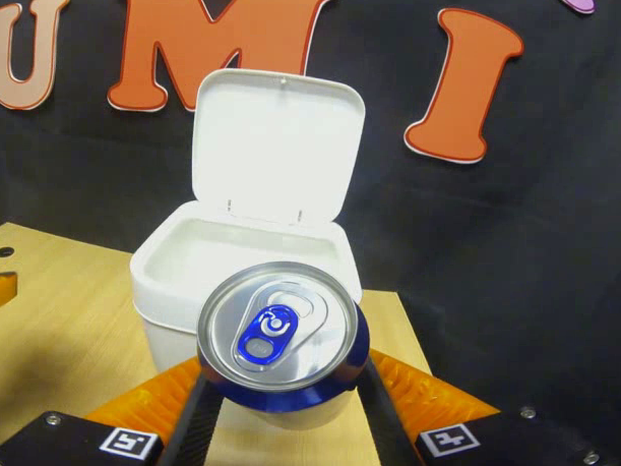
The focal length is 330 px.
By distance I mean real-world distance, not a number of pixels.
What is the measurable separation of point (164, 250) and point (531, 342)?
788 mm

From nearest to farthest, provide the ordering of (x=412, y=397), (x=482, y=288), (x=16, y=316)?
1. (x=412, y=397)
2. (x=16, y=316)
3. (x=482, y=288)

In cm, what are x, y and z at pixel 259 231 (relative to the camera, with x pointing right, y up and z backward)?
(-6.5, 0.2, -41.5)

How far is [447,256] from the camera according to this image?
2.253ft

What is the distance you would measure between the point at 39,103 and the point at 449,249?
3.083ft

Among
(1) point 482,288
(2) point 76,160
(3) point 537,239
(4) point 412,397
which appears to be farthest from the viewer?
(1) point 482,288

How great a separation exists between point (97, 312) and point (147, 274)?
0.38m

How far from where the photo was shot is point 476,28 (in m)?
0.38

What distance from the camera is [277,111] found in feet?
1.13

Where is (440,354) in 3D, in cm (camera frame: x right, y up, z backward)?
(34.4, -36.1, -75.2)

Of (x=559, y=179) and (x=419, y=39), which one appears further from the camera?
(x=559, y=179)

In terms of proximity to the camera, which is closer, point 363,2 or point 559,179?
point 363,2

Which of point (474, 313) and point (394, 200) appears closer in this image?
point (394, 200)

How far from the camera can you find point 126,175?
0.55 m

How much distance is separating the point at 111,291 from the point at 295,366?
613 mm

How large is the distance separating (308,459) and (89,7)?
2.811 ft

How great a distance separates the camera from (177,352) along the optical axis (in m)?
0.26

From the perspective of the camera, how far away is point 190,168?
545mm

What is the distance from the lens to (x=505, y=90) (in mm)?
442

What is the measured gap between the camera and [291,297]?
11.3 centimetres

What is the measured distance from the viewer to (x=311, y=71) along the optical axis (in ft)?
1.44

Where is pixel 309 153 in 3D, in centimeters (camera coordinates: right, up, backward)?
(0.0, 10.7, -37.6)

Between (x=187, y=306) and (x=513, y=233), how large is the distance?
671 mm
